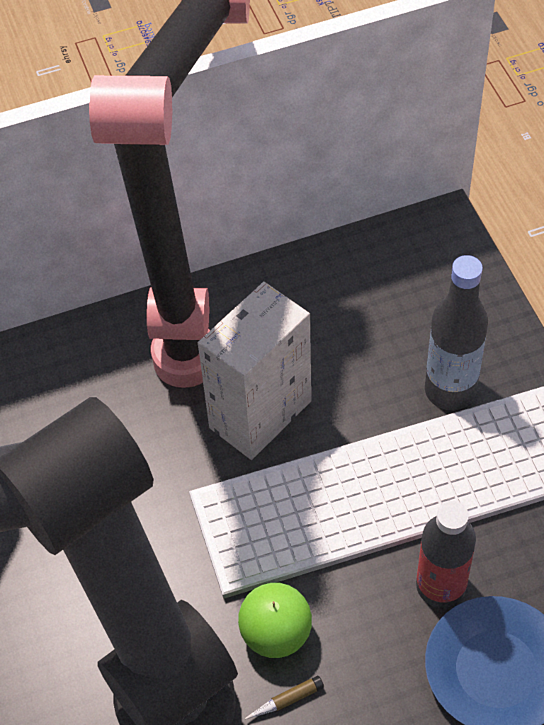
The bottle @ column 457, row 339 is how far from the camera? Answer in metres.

1.49 meters

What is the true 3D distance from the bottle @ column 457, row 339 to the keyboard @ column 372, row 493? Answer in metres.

0.19 meters

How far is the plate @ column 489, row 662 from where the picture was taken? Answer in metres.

1.43 meters

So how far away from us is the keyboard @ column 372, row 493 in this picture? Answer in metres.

1.53 meters

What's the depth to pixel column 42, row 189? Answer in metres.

1.52 meters

